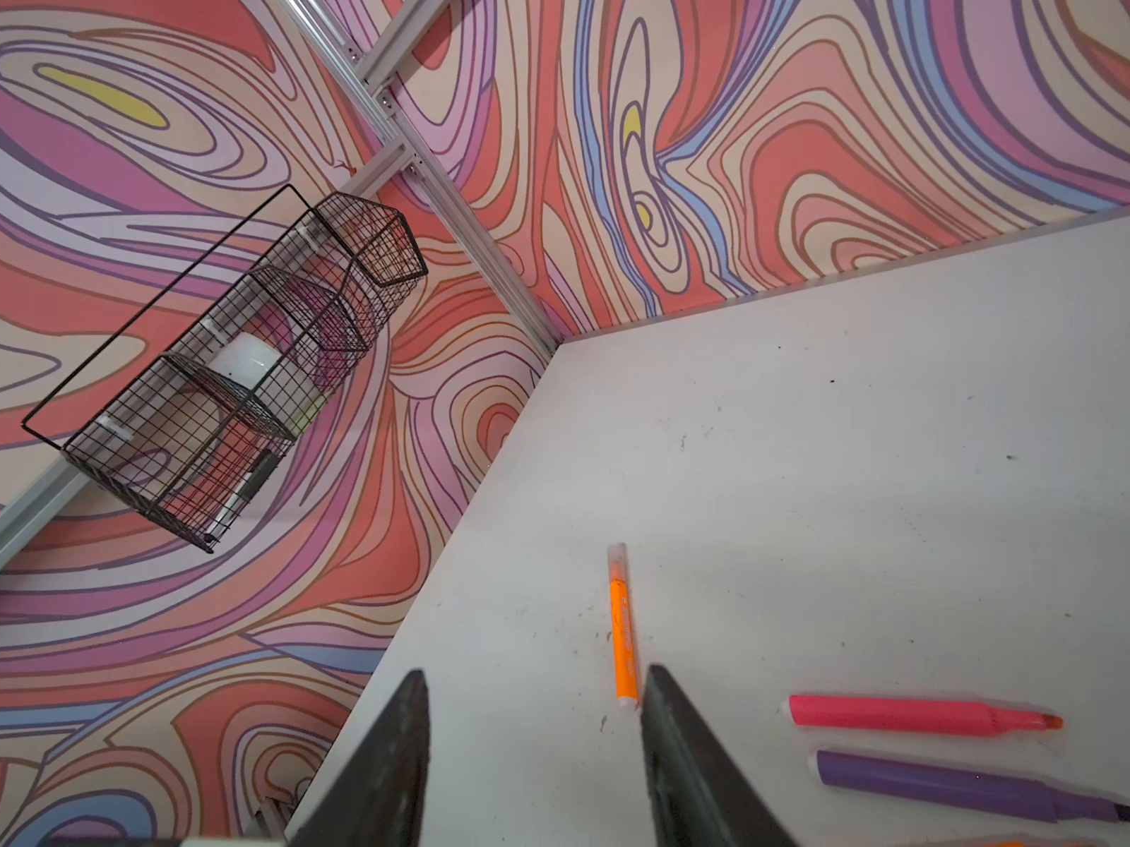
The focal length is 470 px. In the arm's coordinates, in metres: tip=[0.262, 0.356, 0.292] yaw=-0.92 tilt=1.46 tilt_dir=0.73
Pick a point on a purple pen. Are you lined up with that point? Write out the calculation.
Purple pen: pixel (1023, 798)
Where the gripper would land if lowered vertically: below the image
Error right in the image ≈ 0.089 m
Error up in the image ≈ 0.035 m
Image right, in the arm's axes = (cos(yaw), sin(yaw)) = (cos(-0.92), sin(-0.92)) = (0.606, -0.796)
Image up, in the arm's axes = (-sin(yaw), cos(yaw)) = (0.796, 0.606)
Move = error right · image right + error up · image up = 0.089 · (0.606, -0.796) + 0.035 · (0.796, 0.606) = (0.082, -0.050) m
Goal = tip + move = (0.262, 0.356) + (0.082, -0.050) = (0.344, 0.306) m
Length of the move = √(0.082² + (-0.050)²) = 0.096 m
Lined up (within 0.02 m)? 0.096 ≥ 0.02, so no
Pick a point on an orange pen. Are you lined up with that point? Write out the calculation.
Orange pen: pixel (622, 633)
Where the gripper would land if lowered vertically: below the image
Error right in the image ≈ -0.089 m
Error up in the image ≈ 0.181 m
Image right, in the arm's axes = (cos(yaw), sin(yaw)) = (cos(-0.92), sin(-0.92)) = (0.606, -0.796)
Image up, in the arm's axes = (-sin(yaw), cos(yaw)) = (0.796, 0.606)
Move = error right · image right + error up · image up = -0.089 · (0.606, -0.796) + 0.181 · (0.796, 0.606) = (0.090, 0.181) m
Goal = tip + move = (0.262, 0.356) + (0.090, 0.181) = (0.352, 0.537) m
Length of the move = √(0.090² + 0.181²) = 0.202 m
Lined up (within 0.02 m)? 0.202 ≥ 0.02, so no
